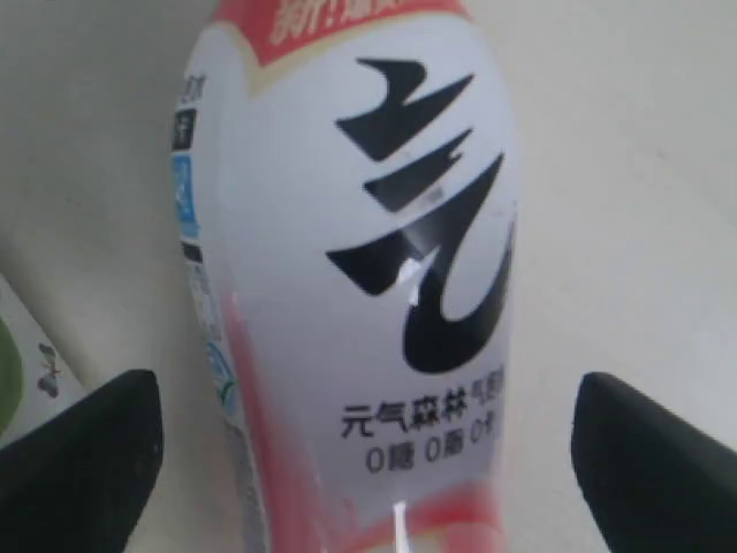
- How far from the spot at pixel column 227, row 328 is the spot at pixel column 205, row 460 (millimeters)?
- 89 millimeters
- How far from the spot at pixel column 92, row 447 is the spot at pixel column 531, row 349 (millimeters)?
- 111 millimeters
- How far from the spot at pixel column 523, row 355 is the spot at pixel column 157, row 406 (millimeters)?
- 95 millimeters
- How much more distant from the viewpoint is the spot at pixel column 523, row 355 than the spot at pixel column 227, row 328 (millimeters)?
- 64 millimeters
- Has the spot at pixel column 92, row 447 got more than 40 millimeters of space between it and the camera? Answer yes or no.
- yes
- Say the depth of the spot at pixel column 120, row 127. (Unit: millimeters)
- 153 millimeters
- The spot at pixel column 157, row 406 or the spot at pixel column 205, row 460, farther from camera?
- the spot at pixel column 205, row 460
- Is the camera more than 200 millimeters away from the spot at pixel column 531, row 349? Answer yes or no.
- no
